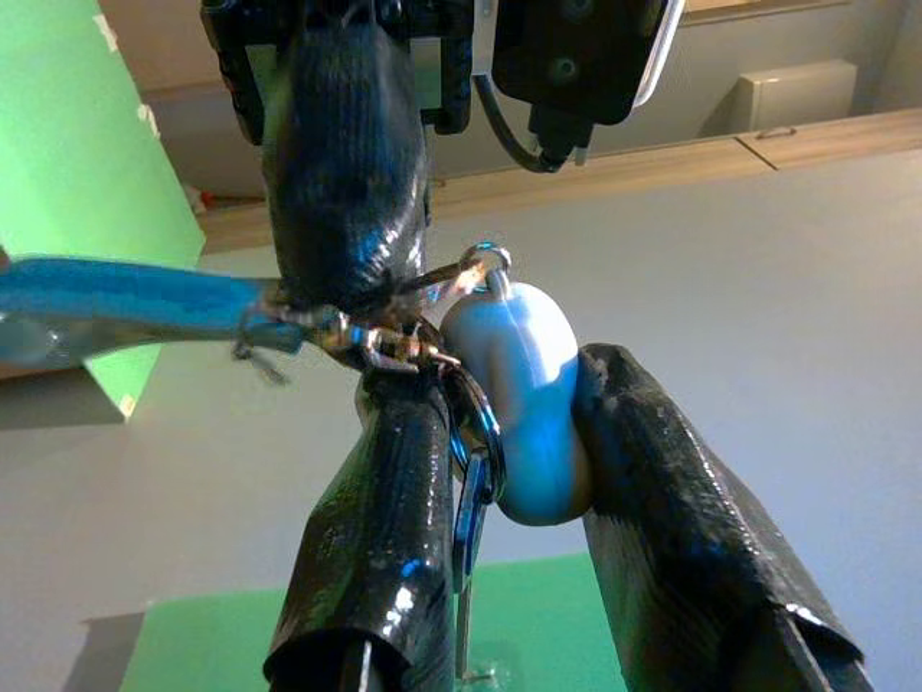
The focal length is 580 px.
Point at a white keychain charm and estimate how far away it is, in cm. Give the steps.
Pixel: (510, 335)
Edge pixels: (487, 275), (570, 518)
Size in the image = √((570 − 487)² + (518 − 275)²) = 257 px
True size ≈ 3.8 cm
Depth = focal length × true size / size in the image = 580 × 3.8 / 257 = 8.6 cm
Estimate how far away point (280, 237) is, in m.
0.09
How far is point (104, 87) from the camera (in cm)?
82.2
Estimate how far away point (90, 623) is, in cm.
54.5
